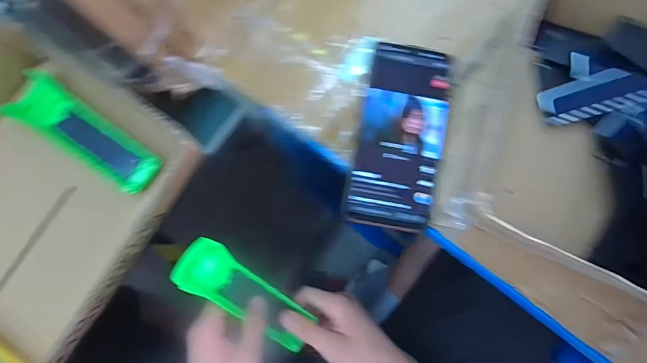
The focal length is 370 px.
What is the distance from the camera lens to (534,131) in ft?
1.127

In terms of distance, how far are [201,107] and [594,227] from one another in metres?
0.389

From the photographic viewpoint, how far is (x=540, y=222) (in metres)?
0.340

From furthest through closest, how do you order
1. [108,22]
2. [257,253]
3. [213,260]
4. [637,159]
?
[257,253] → [213,260] → [637,159] → [108,22]

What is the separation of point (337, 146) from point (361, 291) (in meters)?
0.510

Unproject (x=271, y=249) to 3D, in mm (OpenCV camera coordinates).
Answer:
(-151, 197, 1077)

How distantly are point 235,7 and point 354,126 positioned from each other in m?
0.176

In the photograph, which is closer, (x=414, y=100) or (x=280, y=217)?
(x=414, y=100)

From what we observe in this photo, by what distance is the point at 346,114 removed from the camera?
33.8 centimetres

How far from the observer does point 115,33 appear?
25.9 cm

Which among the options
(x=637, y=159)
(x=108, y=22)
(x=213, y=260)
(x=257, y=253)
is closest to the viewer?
(x=108, y=22)

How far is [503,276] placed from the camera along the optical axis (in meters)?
0.332

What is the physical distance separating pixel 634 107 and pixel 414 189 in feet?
0.630

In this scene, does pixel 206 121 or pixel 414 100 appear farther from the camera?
pixel 206 121

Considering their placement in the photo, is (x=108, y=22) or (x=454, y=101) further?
(x=454, y=101)

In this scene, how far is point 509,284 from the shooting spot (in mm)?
330

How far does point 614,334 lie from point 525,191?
0.142 meters

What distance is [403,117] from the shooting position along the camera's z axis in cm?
33.2

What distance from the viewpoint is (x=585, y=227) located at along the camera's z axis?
1.070ft

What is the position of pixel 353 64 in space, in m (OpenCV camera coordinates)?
(0.028, -0.108, 0.342)

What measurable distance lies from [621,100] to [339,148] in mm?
243

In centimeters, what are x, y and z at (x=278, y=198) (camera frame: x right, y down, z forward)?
(-13.3, 4.9, 108.9)

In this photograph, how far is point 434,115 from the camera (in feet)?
1.092
